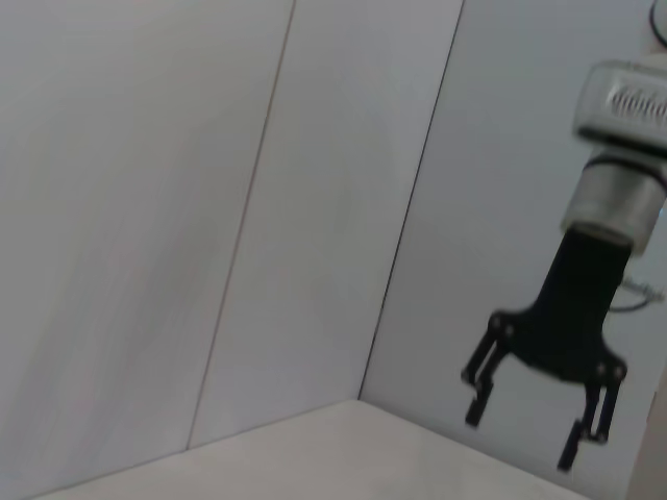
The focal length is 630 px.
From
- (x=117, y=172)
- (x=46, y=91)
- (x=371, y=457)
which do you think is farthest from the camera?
(x=371, y=457)

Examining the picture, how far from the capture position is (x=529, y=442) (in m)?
0.891

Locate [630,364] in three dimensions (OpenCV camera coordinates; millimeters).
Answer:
(404, 149, 855)

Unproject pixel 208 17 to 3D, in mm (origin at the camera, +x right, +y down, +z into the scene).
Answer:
(-95, -191, 518)

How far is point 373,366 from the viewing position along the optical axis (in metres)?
0.987

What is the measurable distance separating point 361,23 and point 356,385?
0.533 metres

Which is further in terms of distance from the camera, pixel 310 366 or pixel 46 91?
pixel 310 366

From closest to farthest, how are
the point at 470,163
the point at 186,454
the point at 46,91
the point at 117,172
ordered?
the point at 46,91
the point at 117,172
the point at 186,454
the point at 470,163

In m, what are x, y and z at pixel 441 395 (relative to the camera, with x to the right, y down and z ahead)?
(0.170, 0.211, 0.941)

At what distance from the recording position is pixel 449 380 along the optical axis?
93.7 centimetres

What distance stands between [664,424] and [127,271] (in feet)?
4.508

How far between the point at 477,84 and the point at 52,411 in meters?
0.724

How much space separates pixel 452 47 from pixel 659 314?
0.474m

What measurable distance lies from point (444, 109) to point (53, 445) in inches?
27.75

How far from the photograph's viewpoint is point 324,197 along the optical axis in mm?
755

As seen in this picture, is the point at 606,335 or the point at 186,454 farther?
the point at 606,335

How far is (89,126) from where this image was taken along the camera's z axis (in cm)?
45.0

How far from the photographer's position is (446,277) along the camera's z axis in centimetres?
94.9

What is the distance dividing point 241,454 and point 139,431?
0.449 ft

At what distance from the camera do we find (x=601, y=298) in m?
0.480

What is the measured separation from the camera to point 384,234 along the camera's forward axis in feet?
3.050

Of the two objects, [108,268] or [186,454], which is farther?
[186,454]

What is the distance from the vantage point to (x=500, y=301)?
0.915m
